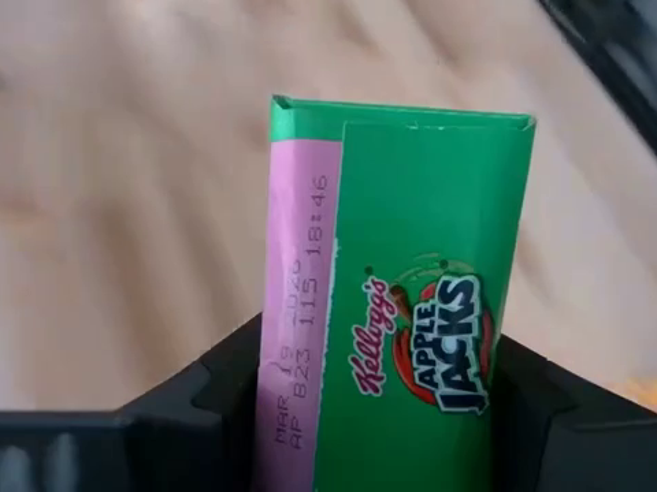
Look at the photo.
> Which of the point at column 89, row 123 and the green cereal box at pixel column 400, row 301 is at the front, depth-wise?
the green cereal box at pixel column 400, row 301
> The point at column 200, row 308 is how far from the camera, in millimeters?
I'd say 330mm.
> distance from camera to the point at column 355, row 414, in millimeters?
66mm, roughly.
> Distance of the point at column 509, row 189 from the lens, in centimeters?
Somewhere near 6.6cm.
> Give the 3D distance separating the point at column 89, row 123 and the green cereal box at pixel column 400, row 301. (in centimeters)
It's about 41.0cm.
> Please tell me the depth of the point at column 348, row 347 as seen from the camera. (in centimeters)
Looks like 6.6cm.
